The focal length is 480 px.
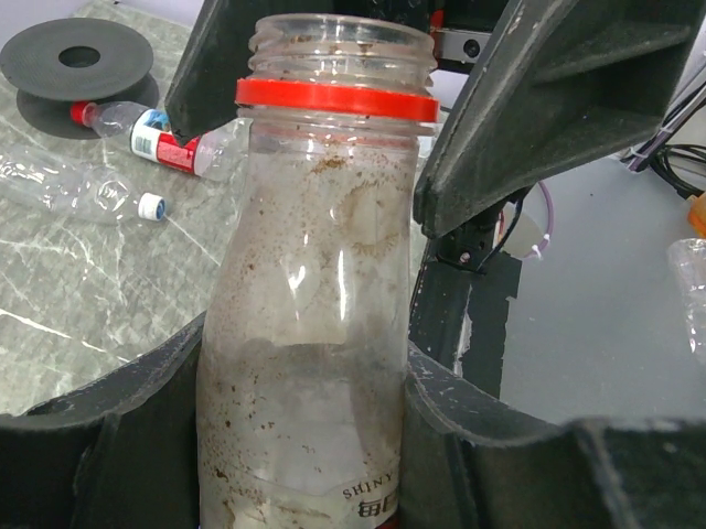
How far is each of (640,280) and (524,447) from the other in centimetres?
74.6

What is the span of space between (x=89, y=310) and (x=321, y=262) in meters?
0.502

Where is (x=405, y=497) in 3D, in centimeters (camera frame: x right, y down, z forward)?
(0.9, 4.1, 8.5)

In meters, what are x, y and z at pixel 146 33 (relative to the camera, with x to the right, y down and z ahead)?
(-0.366, -0.409, 0.814)

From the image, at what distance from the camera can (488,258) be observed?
0.638 metres

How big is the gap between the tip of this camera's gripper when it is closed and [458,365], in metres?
0.431

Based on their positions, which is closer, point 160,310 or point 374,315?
point 374,315

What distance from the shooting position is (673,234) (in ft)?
2.485

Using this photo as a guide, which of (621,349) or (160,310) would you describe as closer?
(160,310)

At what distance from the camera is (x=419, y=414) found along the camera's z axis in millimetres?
79

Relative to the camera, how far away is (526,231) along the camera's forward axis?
0.696 m

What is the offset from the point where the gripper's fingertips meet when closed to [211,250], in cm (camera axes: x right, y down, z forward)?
(-15.7, -3.5, 42.5)

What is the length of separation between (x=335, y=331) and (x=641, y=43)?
0.094m

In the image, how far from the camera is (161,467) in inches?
3.19

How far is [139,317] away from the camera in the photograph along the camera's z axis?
1.654 ft

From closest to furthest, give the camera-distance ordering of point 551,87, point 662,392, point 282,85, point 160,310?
1. point 282,85
2. point 551,87
3. point 160,310
4. point 662,392

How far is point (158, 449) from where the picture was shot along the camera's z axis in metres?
0.079

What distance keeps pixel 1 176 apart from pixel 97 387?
0.581 metres

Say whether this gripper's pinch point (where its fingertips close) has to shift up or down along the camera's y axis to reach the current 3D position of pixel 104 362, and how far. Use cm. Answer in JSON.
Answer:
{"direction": "down", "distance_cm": 8.2}

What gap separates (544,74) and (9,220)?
632mm

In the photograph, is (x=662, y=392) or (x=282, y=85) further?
(x=662, y=392)

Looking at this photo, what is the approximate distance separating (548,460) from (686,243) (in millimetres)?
797

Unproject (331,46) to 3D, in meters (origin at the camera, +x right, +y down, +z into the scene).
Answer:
(-0.004, -0.035, 0.077)

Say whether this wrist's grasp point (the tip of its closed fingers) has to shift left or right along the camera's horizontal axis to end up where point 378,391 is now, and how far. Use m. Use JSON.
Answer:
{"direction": "right", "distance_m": 0.022}

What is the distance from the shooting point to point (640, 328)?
0.633 m

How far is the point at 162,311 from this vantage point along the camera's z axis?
0.514 meters

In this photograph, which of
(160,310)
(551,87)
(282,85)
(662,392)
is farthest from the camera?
(662,392)
